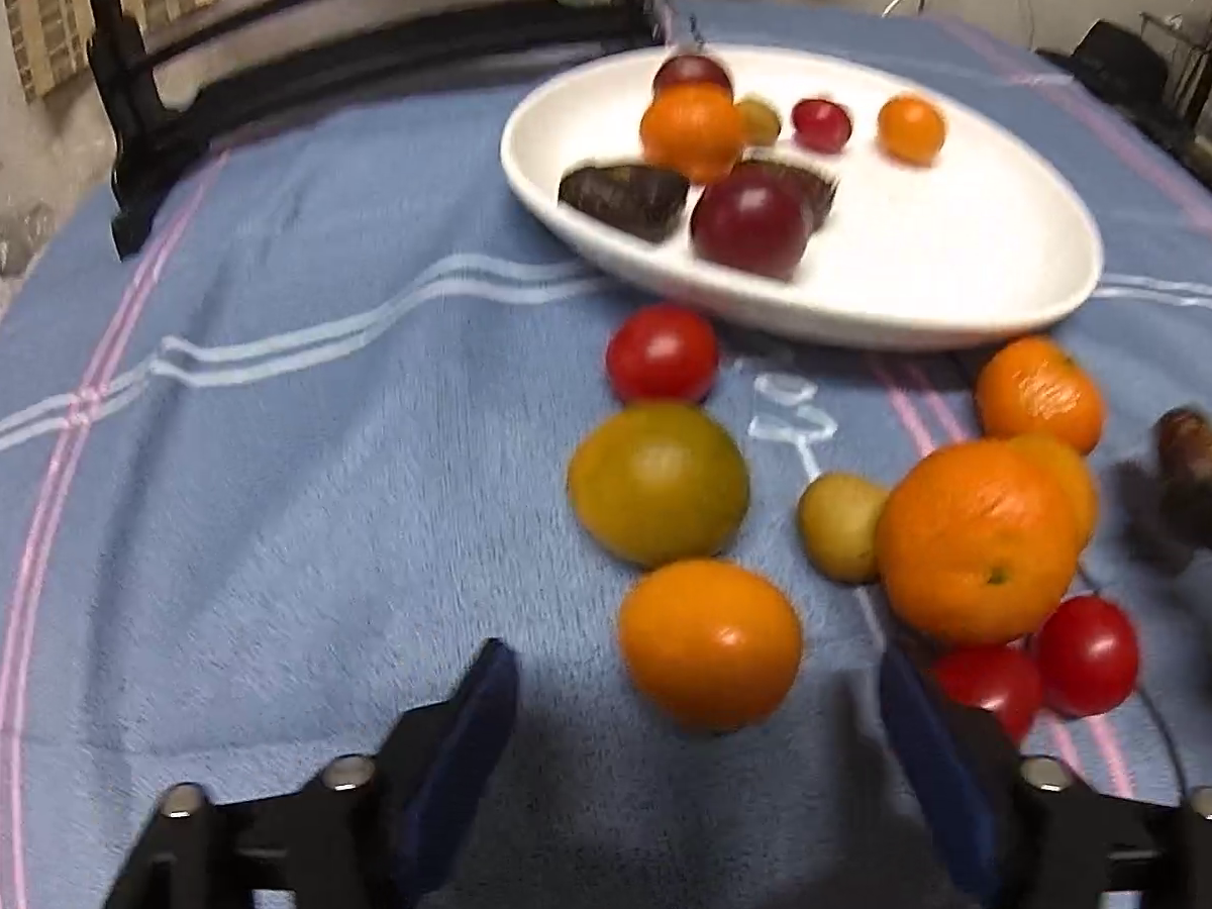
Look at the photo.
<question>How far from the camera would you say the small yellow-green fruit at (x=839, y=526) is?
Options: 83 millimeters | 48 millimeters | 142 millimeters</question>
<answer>142 millimeters</answer>
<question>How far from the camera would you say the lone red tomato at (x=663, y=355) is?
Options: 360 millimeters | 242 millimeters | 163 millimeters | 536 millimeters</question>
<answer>163 millimeters</answer>
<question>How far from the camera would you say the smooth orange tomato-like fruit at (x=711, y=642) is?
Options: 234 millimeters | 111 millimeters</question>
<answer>111 millimeters</answer>
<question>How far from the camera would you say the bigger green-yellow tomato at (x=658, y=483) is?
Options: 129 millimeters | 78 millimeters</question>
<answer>129 millimeters</answer>
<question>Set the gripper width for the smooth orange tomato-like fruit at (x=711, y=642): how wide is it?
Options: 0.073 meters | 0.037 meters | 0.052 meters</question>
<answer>0.037 meters</answer>
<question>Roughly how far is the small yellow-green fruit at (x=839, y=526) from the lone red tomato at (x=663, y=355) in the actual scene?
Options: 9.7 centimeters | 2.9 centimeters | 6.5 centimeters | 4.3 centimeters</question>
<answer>6.5 centimeters</answer>
